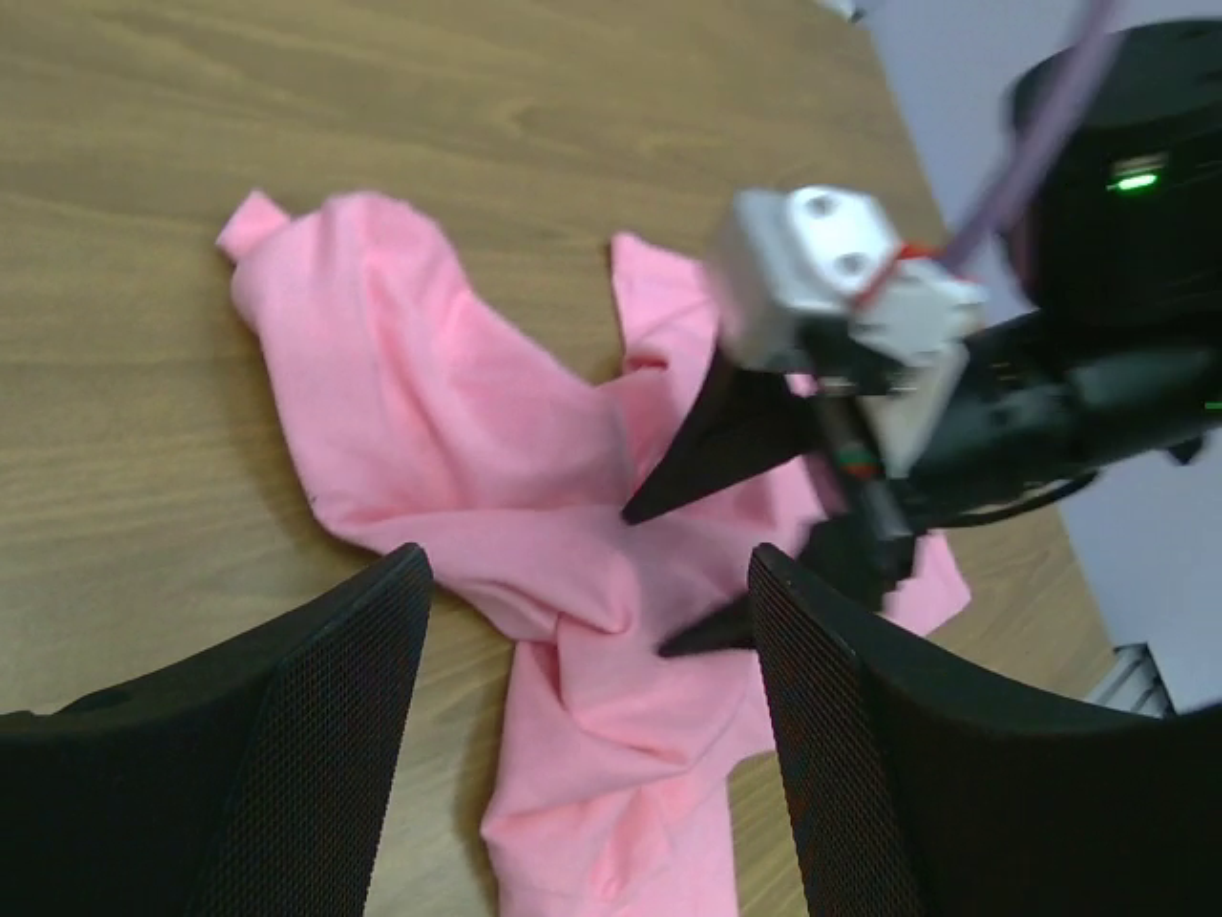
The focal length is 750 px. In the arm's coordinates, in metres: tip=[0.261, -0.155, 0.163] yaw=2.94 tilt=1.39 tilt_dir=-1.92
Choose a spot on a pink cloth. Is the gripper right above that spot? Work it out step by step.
Pink cloth: at (440, 434)
Going straight down, the gripper lands at: (327, 667)
Error right in the image ~ 0.020 m
Error up in the image ~ 0.086 m
Image right, in the arm's axes = (cos(yaw), sin(yaw)) = (cos(2.94), sin(2.94)) = (-0.980, 0.200)
Image up, in the arm's axes = (-sin(yaw), cos(yaw)) = (-0.200, -0.980)
Move = error right * image right + error up * image up = 0.020 * (-0.980, 0.200) + 0.086 * (-0.200, -0.980) = (-0.037, -0.080) m
Goal = tip + move = (0.261, -0.155) + (-0.037, -0.080) = (0.224, -0.235) m
Distance to move = sqrt((-0.037)**2 + (-0.080)**2) = 0.088 m
Lined up (within 0.02 m)? 0.088 >= 0.02, so no
